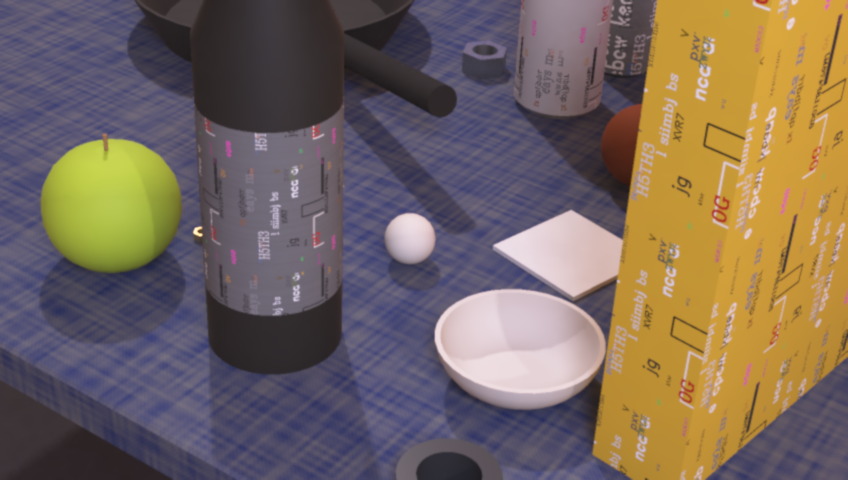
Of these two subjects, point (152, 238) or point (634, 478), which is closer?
point (634, 478)

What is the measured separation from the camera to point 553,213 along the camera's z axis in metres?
0.888

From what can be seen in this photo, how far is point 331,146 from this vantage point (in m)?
0.680

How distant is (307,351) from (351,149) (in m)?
0.249

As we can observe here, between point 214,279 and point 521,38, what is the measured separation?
365 mm

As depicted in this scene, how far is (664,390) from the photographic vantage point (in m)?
0.636

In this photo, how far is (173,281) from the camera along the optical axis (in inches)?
31.73

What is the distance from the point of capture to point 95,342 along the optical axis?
753mm

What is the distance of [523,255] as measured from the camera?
838mm

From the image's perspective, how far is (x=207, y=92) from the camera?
0.654m

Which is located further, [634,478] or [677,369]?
[634,478]

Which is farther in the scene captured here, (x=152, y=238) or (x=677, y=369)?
(x=152, y=238)

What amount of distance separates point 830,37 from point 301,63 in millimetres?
241

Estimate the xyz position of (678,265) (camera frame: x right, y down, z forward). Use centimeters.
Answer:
(11.4, 1.1, 60.1)

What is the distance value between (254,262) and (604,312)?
0.221 meters

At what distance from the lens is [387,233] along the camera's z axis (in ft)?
2.689

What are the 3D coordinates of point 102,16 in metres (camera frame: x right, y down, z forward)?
(-0.269, -0.187, 1.123)
